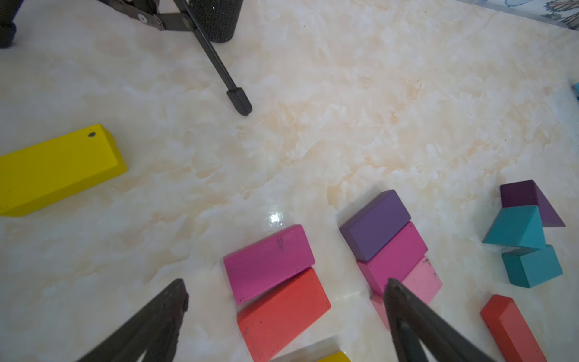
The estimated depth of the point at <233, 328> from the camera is 14.0 cm.
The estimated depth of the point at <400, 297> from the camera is 8.3 cm.
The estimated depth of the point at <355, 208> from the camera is 18.4 cm.
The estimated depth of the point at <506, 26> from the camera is 33.6 cm.
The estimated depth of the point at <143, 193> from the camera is 14.1 cm.
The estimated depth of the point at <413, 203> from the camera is 20.4 cm.
